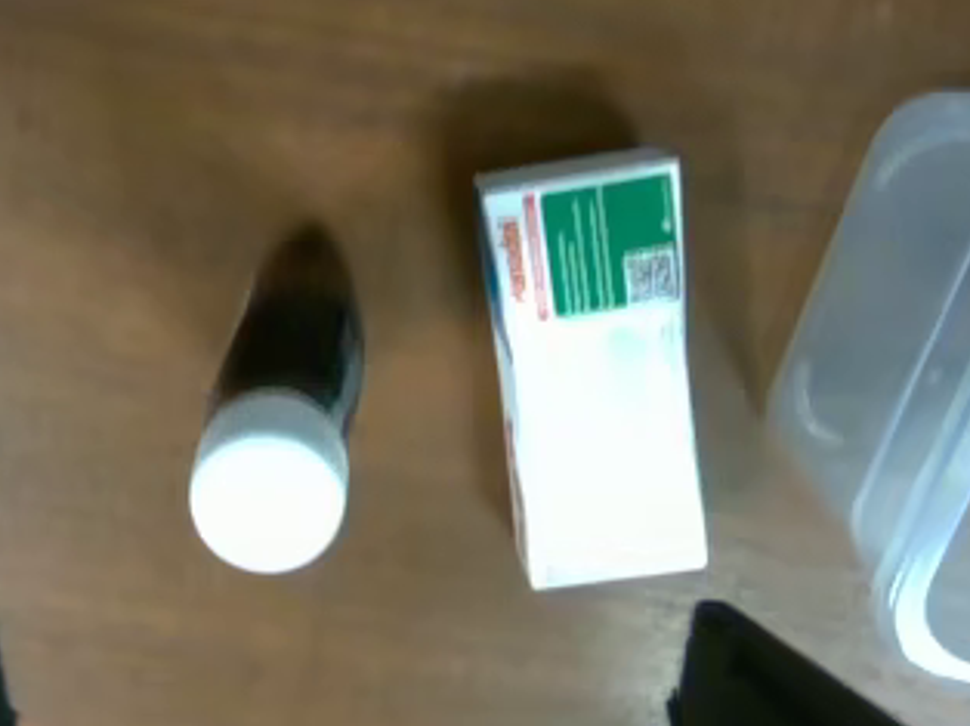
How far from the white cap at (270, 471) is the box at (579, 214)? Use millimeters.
~115 mm
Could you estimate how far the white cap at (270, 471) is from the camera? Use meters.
~0.187 m
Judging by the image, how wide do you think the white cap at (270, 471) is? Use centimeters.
~2.8 cm
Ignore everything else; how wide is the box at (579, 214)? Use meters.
~0.048 m
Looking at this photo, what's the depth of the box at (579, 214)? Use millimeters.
~257 mm
